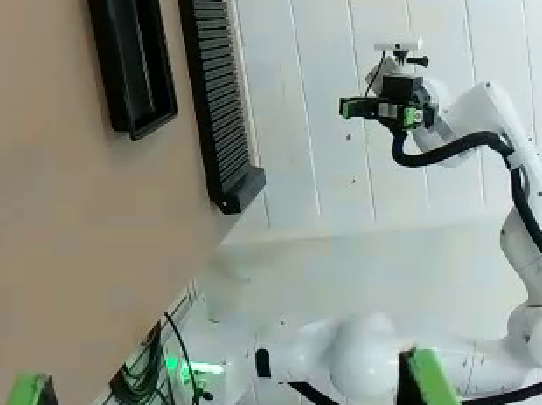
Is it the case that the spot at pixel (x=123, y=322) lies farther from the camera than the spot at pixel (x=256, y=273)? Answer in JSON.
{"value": false}
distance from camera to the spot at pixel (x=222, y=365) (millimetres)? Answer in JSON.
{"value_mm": 1120}
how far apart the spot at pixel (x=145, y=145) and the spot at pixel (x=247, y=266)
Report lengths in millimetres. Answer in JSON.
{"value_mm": 1539}
